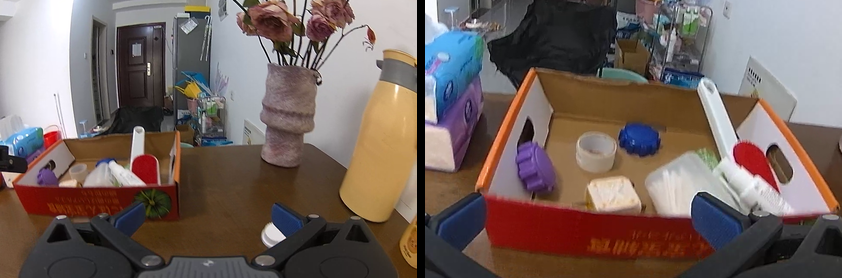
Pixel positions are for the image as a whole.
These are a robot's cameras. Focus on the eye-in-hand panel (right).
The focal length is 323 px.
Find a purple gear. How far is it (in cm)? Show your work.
Location: (534, 165)
Opposite edges: (523, 142), (545, 193)
Apparent size = sqrt((545 - 523)**2 + (193 - 142)**2) = 56 px
Actual size ~ 5.3 cm
Distance from the camera = focal length * actual size / apparent size = 323 * 5.3 / 56 = 30.6 cm
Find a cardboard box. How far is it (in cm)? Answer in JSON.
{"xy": [591, 226], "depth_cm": 23.4}
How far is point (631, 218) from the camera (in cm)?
22.6
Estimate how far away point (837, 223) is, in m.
0.077
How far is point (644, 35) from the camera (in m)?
2.396
